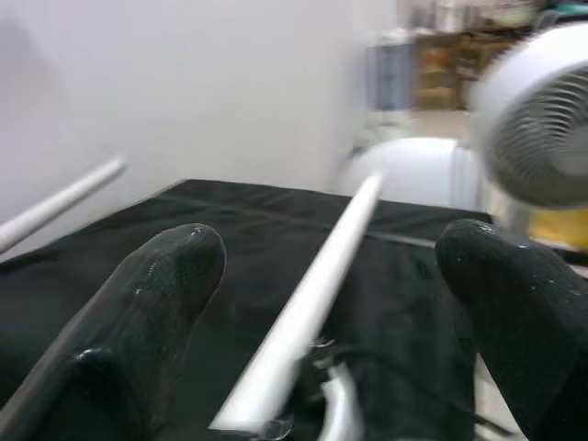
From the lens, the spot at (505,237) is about 82mm away.
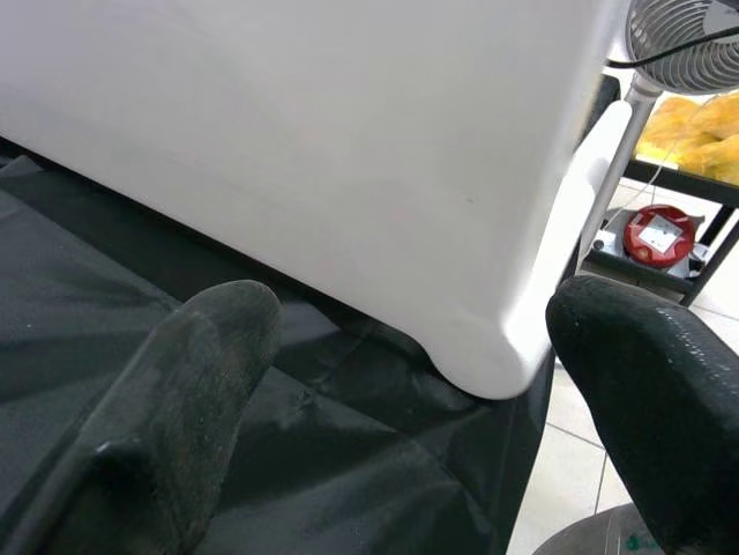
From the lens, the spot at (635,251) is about 933mm away.
